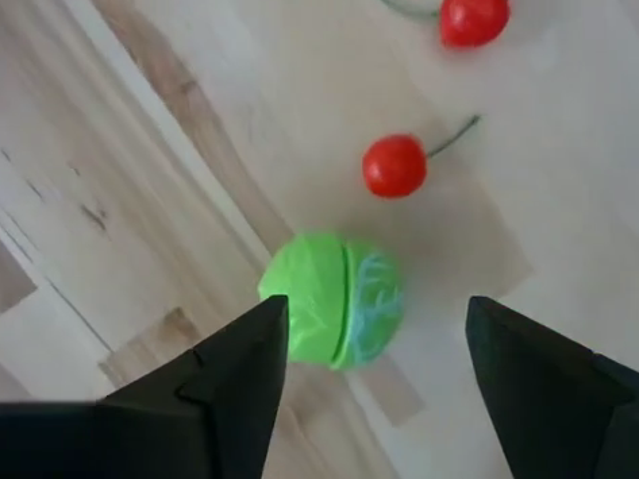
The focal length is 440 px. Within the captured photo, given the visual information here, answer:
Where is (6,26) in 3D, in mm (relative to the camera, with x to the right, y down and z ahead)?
(-121, -83, 177)

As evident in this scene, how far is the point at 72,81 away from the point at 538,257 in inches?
8.06

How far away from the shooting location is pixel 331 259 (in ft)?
0.486

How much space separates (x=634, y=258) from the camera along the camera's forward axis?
18.3cm

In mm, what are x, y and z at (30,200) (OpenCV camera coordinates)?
(-117, -16, 184)

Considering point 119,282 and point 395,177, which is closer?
point 395,177

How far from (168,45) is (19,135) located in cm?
7.0

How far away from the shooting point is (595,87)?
176mm

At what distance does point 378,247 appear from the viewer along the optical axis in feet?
0.602

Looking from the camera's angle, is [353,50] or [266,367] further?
[353,50]

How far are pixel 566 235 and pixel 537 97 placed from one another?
6.0cm

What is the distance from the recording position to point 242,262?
0.185 meters

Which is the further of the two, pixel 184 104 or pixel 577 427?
pixel 184 104

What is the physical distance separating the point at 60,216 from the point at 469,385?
18.8cm

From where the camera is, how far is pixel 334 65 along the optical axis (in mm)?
177

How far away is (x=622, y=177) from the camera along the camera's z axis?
180 millimetres

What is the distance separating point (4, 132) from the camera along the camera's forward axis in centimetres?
18.1
